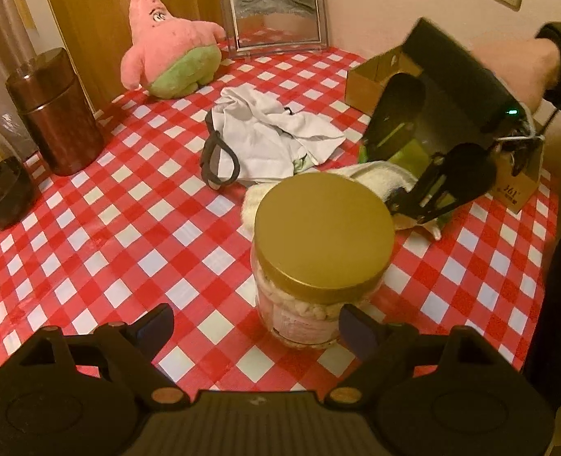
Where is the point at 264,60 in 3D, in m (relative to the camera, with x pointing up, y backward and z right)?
(0.354, -0.576, -0.028)

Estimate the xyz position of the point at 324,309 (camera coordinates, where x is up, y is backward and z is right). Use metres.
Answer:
(-0.052, -0.190, 0.029)

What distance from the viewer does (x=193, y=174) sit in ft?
1.314

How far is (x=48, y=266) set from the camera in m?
0.314

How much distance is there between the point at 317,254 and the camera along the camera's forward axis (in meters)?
0.181

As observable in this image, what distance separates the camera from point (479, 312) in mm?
282

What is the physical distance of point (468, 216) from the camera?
353 mm

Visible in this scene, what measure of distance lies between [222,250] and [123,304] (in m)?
0.129

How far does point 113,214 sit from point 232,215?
16.4 cm

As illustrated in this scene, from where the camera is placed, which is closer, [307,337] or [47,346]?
[47,346]

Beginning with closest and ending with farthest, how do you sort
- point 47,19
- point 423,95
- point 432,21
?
1. point 423,95
2. point 47,19
3. point 432,21

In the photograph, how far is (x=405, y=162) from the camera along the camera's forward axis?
0.270 metres

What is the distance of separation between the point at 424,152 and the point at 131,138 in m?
0.435

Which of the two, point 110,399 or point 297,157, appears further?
point 297,157

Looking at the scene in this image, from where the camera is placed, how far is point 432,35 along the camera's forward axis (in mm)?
147

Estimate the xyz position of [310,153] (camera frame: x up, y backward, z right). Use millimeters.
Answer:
(97, -392, 41)

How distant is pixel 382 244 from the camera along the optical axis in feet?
0.609

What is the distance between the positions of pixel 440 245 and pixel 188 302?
29.4 centimetres

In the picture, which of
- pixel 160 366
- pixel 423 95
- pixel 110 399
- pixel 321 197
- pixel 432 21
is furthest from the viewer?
pixel 432 21

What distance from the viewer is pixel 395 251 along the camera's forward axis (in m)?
0.328

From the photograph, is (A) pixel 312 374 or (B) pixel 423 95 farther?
(A) pixel 312 374

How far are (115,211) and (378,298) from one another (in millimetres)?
342

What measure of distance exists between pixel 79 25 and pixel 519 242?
79.1cm
